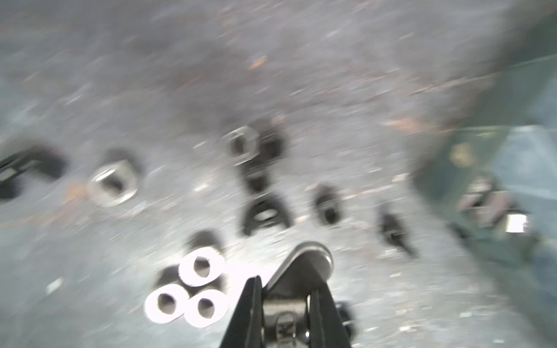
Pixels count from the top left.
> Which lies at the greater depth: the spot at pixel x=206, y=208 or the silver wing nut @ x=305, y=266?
spot at pixel x=206, y=208
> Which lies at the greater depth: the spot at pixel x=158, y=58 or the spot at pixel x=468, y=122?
spot at pixel x=468, y=122
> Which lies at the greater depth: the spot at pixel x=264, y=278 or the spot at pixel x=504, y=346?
spot at pixel x=504, y=346
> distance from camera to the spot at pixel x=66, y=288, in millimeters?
167
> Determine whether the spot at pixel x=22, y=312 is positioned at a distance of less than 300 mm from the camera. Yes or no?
Yes.
